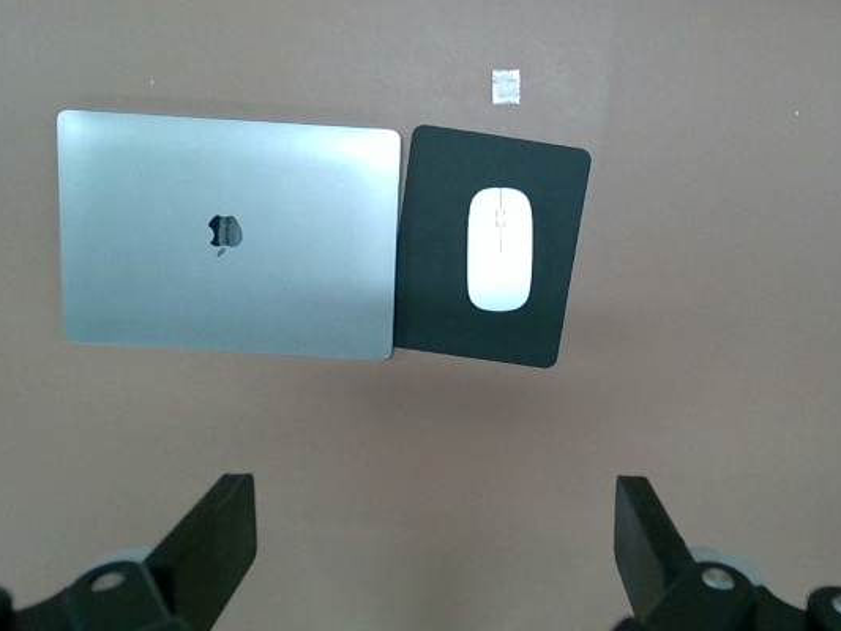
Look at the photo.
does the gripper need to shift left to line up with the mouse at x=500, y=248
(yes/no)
no
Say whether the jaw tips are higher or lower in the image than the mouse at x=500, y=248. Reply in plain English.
The jaw tips are lower in the image.
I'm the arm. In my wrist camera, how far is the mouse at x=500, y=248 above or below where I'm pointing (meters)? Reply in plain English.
Go 0.037 meters up.
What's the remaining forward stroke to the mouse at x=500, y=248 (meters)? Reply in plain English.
Something like 0.402 meters.
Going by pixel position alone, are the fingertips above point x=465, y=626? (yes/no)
Yes.
